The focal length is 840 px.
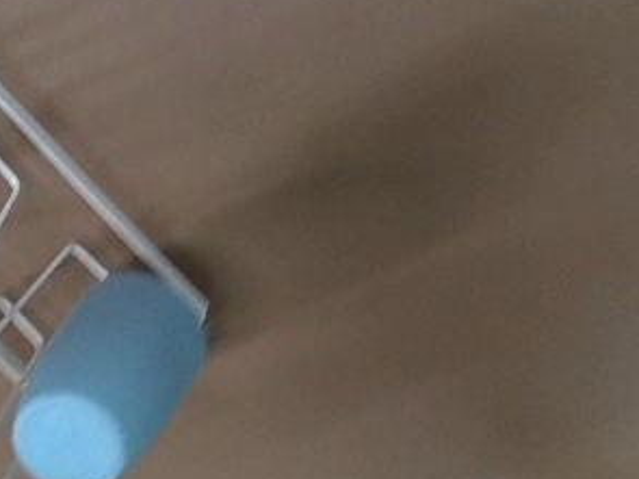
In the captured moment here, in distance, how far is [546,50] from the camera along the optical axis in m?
0.452

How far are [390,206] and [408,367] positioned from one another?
0.372 ft

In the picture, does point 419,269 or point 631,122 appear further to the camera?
point 419,269

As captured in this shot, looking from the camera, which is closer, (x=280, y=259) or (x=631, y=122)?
(x=631, y=122)

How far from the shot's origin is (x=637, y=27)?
17.55 inches

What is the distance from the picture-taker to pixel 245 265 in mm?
514

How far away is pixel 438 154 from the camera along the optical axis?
48.0cm

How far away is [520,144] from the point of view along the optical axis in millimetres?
476

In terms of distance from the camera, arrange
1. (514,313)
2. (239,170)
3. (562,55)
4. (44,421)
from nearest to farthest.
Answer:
1. (44,421)
2. (562,55)
3. (239,170)
4. (514,313)

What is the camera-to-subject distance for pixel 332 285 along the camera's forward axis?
1.702 ft

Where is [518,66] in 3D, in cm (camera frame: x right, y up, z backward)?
(10.7, 9.4, -45.6)

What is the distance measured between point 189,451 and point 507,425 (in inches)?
8.40

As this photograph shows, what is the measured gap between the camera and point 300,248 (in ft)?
1.667

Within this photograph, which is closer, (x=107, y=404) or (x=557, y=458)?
(x=107, y=404)

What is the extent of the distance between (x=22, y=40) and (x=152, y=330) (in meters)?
0.176

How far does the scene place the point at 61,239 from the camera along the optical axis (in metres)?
0.506

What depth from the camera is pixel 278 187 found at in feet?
1.608

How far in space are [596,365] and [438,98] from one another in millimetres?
205

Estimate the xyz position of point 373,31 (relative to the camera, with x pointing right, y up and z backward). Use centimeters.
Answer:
(2.9, 11.2, -44.8)

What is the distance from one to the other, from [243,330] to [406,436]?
0.133 m

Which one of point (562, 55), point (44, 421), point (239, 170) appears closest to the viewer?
point (44, 421)

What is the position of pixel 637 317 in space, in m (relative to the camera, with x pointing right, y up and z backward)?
(0.193, -0.047, -0.526)

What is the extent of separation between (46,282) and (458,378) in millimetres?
268
